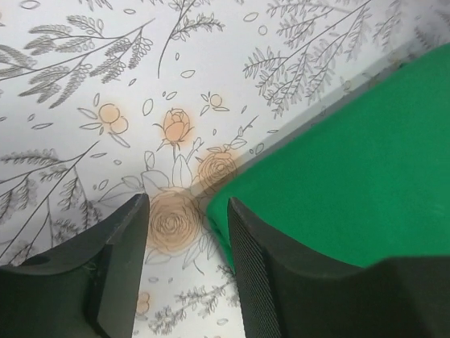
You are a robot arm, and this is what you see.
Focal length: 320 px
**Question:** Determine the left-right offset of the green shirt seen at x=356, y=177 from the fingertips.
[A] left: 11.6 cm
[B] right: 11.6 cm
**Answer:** [B] right: 11.6 cm

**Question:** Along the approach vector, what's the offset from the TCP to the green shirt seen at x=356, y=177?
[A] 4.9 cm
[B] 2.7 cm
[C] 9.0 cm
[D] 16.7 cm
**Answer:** [A] 4.9 cm

